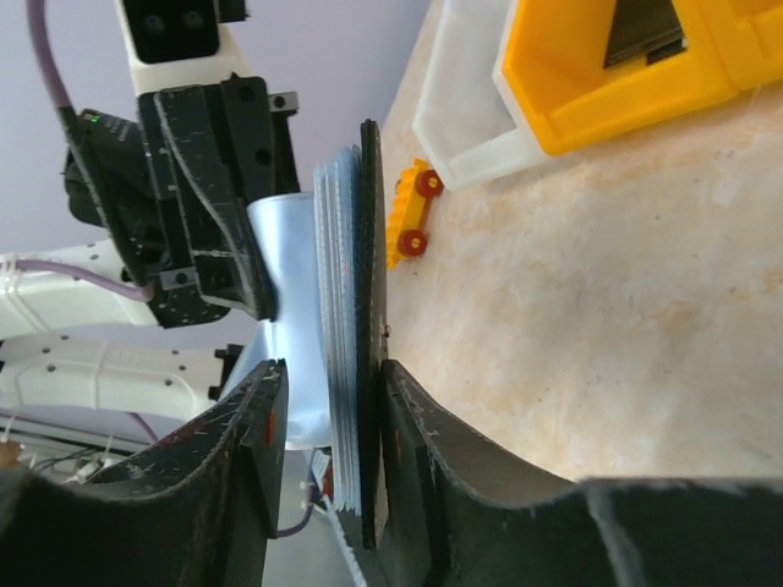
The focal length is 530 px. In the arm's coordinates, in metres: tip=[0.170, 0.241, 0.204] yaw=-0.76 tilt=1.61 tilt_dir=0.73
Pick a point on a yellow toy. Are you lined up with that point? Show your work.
Yellow toy: pixel (417, 188)
Going straight down, the gripper lands at: (756, 502)
Gap right in the picture ≈ -0.124 m
Gap up in the picture ≈ 0.370 m
Picture right, in the arm's axes = (cos(yaw), sin(yaw)) = (cos(-0.76), sin(-0.76)) = (0.725, -0.689)
Picture up, in the arm's axes = (-sin(yaw), cos(yaw)) = (0.689, 0.725)
Move = gap right × picture right + gap up × picture up = -0.124 × (0.725, -0.689) + 0.370 × (0.689, 0.725) = (0.165, 0.354) m
Target = tip + move = (0.170, 0.241) + (0.165, 0.354) = (0.335, 0.595) m
Length of the move = √(0.165² + 0.354²) = 0.391 m
Lined up (within 0.02 m)? 0.391 ≥ 0.02, so no
